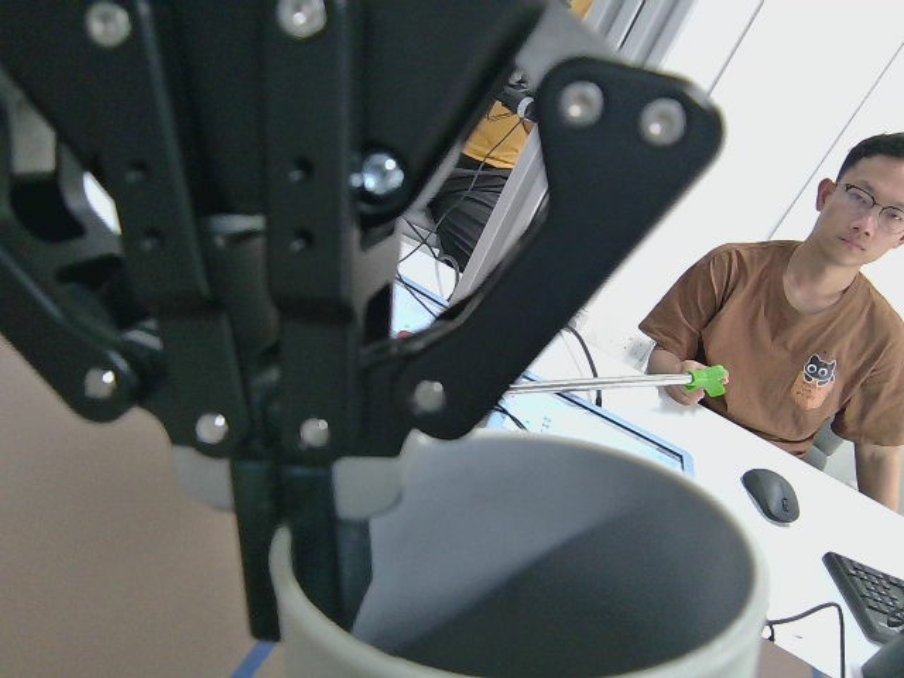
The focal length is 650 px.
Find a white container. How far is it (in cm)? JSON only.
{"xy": [544, 557], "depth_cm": 15.8}
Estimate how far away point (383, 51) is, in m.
0.088
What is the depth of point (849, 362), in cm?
139.2
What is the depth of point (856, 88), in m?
2.019
